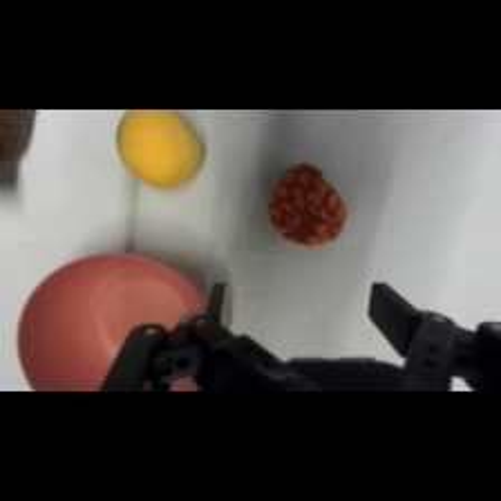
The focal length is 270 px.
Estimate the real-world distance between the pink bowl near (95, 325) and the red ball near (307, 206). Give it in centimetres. 24.4
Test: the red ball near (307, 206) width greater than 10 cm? No
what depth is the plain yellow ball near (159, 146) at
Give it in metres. 0.203
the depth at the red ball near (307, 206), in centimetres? 22.2
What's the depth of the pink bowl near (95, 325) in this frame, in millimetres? 281
